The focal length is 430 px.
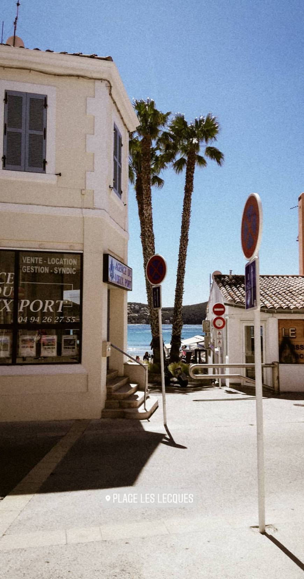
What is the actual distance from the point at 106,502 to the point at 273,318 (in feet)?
35.4

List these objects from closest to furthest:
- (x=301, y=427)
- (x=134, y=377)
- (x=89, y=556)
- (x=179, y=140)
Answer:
(x=89, y=556)
(x=301, y=427)
(x=134, y=377)
(x=179, y=140)

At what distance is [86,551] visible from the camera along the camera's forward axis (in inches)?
137

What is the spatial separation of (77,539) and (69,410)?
4.83 metres

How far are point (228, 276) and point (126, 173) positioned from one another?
824 centimetres

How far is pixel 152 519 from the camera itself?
13.6ft

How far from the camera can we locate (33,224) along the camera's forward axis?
859cm

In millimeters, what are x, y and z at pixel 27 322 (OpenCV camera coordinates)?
(-2497, 664, 8547)

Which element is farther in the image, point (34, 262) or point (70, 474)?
point (34, 262)

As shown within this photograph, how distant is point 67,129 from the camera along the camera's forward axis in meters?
8.98

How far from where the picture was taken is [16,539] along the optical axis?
371cm

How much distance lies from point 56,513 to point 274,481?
261 cm

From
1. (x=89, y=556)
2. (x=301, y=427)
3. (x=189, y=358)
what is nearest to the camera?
(x=89, y=556)

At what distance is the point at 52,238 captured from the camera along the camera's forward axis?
8.69 meters

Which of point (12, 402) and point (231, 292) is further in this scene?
point (231, 292)

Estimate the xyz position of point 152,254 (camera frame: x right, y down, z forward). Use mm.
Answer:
(25, -1643, 20109)

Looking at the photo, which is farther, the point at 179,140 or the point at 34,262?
the point at 179,140

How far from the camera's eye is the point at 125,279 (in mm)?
10672

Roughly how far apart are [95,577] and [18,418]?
5532 millimetres

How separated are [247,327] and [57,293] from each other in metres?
8.60

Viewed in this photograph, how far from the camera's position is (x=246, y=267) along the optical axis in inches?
166

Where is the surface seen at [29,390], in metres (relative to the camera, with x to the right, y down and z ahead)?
(-2.37, 1.95, 8.26)

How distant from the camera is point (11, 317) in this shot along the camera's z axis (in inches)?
335
